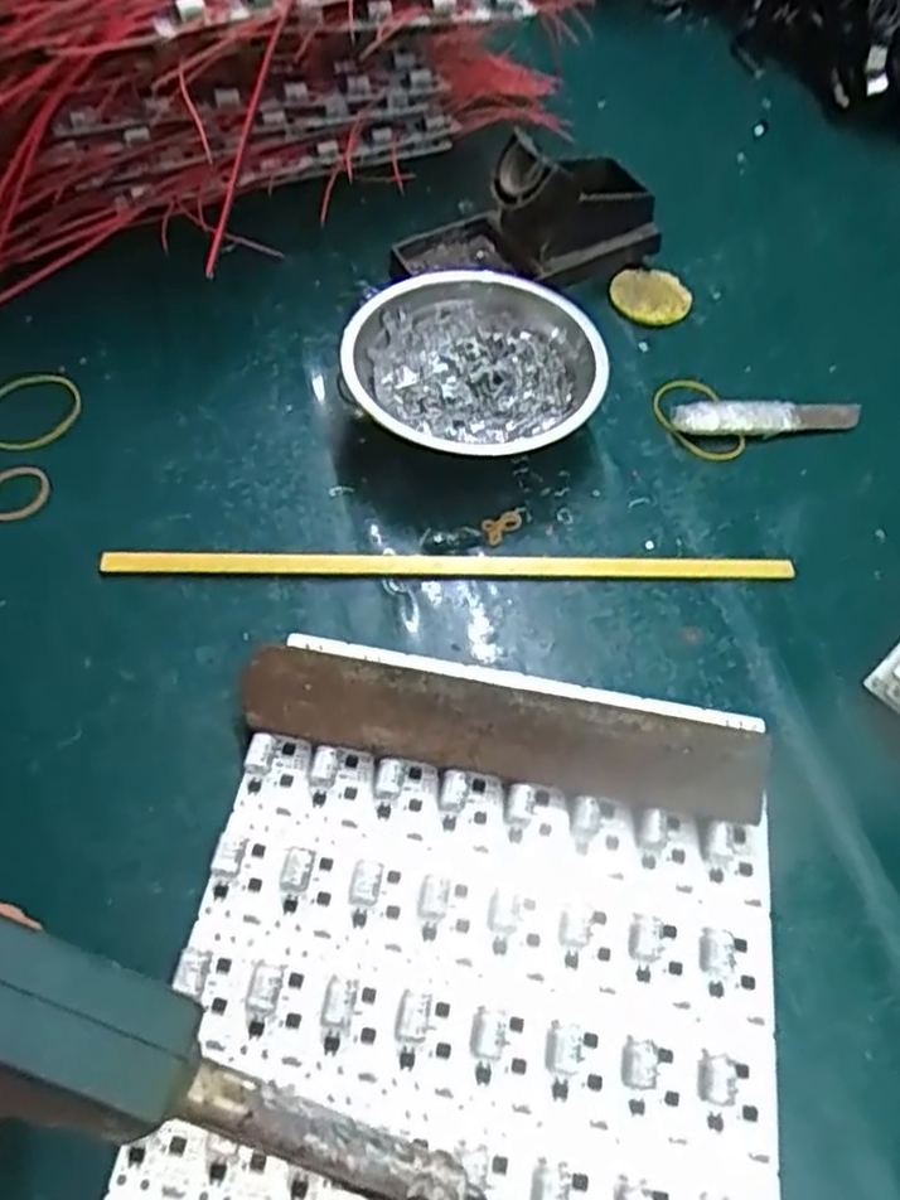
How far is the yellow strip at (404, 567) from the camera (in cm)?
38.1
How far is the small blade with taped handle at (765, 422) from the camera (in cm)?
44.4
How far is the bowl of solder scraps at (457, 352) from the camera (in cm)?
42.3
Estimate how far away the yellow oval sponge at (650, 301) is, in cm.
49.4
